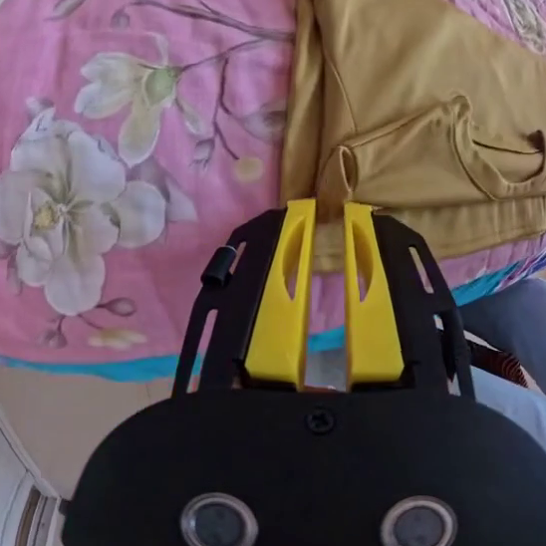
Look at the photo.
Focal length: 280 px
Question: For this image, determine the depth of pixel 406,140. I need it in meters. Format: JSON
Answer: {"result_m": 0.187}

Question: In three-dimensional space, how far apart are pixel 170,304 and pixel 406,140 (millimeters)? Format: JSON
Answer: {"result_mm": 219}

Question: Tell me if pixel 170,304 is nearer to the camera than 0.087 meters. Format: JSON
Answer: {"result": false}

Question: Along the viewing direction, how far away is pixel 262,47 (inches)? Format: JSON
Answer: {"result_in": 6.4}

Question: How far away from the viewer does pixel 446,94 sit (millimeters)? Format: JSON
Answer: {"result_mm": 201}

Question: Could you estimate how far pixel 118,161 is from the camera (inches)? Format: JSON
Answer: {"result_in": 6.3}

